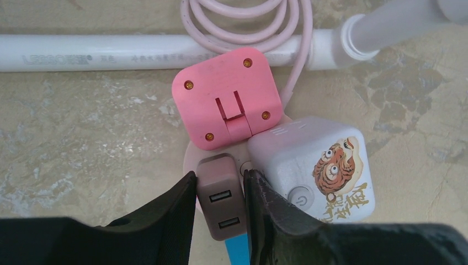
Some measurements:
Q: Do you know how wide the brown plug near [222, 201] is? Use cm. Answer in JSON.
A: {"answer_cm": 2.4}
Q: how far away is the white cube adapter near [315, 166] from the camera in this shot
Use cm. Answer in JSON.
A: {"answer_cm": 12.4}
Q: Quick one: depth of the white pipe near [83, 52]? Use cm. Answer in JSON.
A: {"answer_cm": 16.3}
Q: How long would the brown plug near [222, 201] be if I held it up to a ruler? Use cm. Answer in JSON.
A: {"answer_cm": 5.1}
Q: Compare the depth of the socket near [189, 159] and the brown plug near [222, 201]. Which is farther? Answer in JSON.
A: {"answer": "socket"}
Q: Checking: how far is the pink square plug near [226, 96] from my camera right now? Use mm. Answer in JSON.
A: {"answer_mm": 150}
